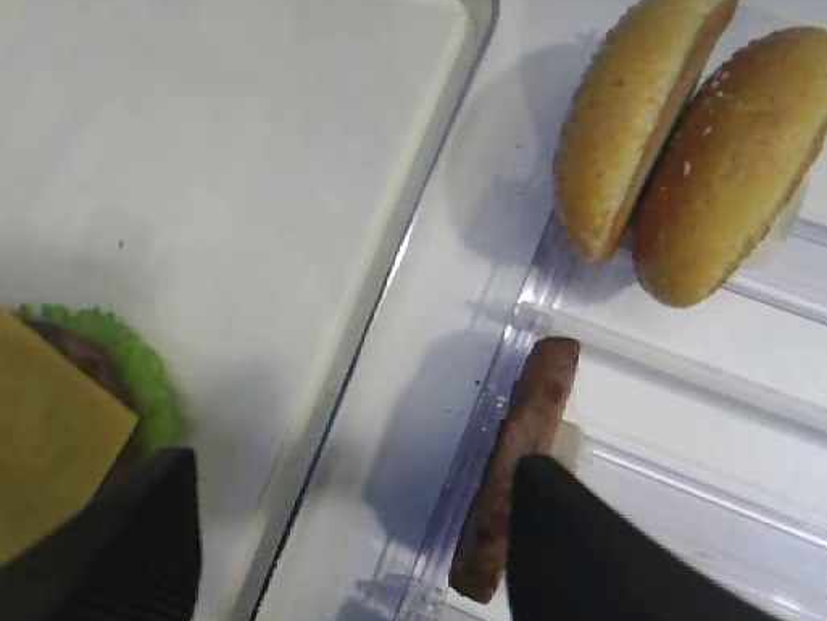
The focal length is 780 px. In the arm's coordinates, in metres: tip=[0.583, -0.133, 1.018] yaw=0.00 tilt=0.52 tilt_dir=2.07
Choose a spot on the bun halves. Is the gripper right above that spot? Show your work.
Bun halves: at (698, 128)
Spot straight below the gripper: (491, 429)
Error right in the image ≈ 0.068 m
Error up in the image ≈ 0.094 m
Image right, in the arm's axes = (cos(yaw), sin(yaw)) = (cos(0.00), sin(0.00)) = (1.000, 0.000)
Image up, in the arm's axes = (-sin(yaw), cos(yaw)) = (0.000, 1.000)
Move = error right * image right + error up * image up = 0.068 * (1.000, 0.000) + 0.094 * (0.000, 1.000) = (0.068, 0.094) m
Goal = tip + move = (0.583, -0.133) + (0.068, 0.094) = (0.651, -0.039) m
Length of the move = sqrt(0.068^2 + 0.094^2) = 0.116 m
Lined up (within 0.02 m)? 0.116 >= 0.02, so no
